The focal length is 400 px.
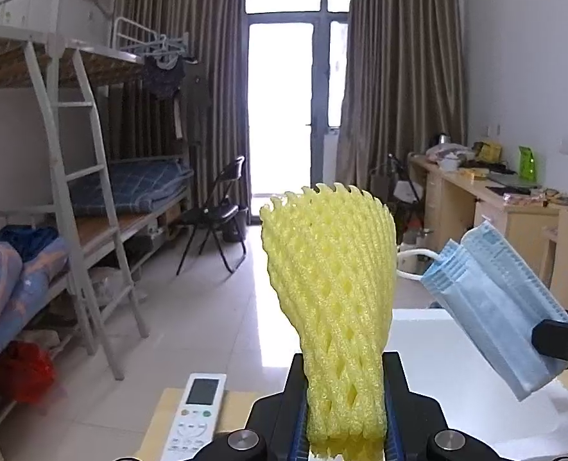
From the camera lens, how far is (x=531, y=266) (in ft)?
4.817

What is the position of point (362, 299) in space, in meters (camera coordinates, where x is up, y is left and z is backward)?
(-0.021, -0.024, -0.116)

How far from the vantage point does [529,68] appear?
6.683 feet

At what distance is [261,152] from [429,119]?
1.574m

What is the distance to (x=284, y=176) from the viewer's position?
3.753 metres

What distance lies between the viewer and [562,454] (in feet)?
0.477

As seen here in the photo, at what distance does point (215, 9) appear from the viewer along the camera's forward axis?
316.6 cm

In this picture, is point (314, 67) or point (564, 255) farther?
point (314, 67)

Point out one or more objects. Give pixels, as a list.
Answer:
- yellow foam net sleeve (334, 302)

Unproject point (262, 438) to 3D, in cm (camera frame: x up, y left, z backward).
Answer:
(-4.5, 0.6, -7.9)

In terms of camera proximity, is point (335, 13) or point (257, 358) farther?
point (335, 13)

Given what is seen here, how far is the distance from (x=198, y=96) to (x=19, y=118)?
151.2 centimetres

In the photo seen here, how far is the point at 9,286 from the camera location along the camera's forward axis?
3.613 ft

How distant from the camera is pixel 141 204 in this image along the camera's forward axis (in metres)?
2.667

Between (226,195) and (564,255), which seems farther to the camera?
(226,195)

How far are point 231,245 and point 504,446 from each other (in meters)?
3.140

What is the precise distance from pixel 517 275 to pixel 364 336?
11.3cm

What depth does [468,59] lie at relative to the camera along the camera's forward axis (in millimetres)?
3050
